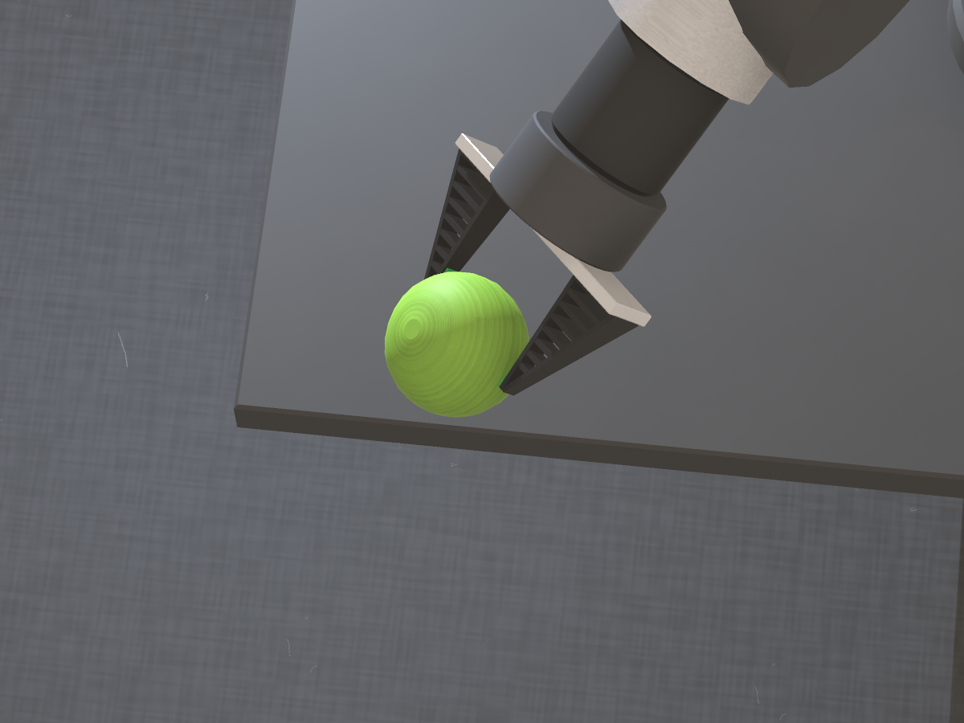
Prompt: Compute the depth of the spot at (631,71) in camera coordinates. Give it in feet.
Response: 5.0

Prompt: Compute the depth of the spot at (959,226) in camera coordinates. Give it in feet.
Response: 6.2

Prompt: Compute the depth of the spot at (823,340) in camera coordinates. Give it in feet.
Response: 6.1

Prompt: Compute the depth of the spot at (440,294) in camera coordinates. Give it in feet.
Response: 5.1

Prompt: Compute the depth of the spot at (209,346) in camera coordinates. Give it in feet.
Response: 9.5

